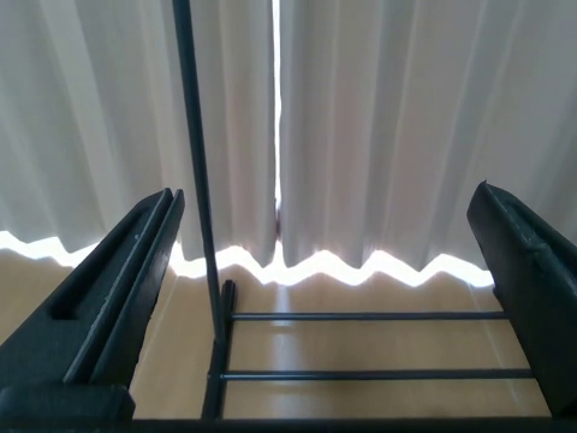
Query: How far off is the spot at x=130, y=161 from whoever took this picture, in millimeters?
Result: 1037 mm.
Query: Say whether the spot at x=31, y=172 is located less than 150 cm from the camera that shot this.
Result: yes
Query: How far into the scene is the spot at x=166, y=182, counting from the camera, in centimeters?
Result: 106 cm from the camera.
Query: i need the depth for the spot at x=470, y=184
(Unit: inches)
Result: Looks like 38 in.
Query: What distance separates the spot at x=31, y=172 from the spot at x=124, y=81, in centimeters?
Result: Looks like 41 cm.
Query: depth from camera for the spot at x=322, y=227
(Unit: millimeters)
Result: About 1066 mm from the camera.
